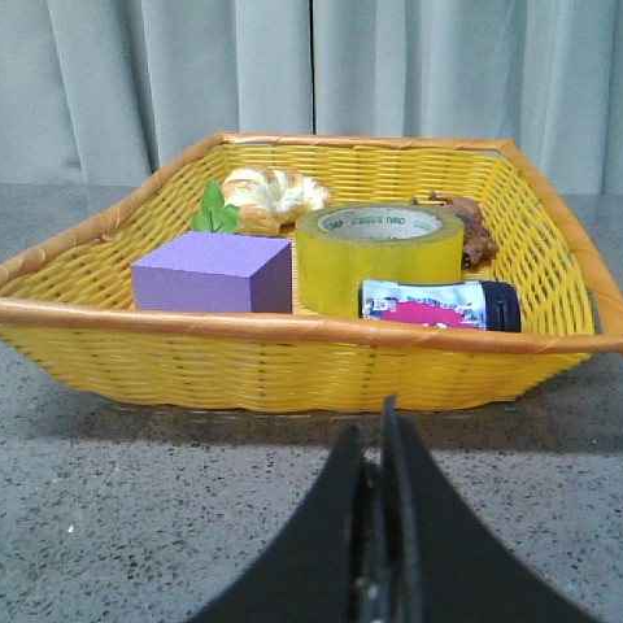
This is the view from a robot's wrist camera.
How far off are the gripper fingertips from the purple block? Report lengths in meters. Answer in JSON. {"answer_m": 0.20}
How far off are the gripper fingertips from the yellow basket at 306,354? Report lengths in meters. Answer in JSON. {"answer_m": 0.15}
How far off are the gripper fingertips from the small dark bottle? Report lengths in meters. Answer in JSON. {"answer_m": 0.20}
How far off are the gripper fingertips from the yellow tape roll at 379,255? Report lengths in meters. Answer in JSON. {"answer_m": 0.26}
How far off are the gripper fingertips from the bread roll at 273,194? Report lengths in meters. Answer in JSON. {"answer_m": 0.44}
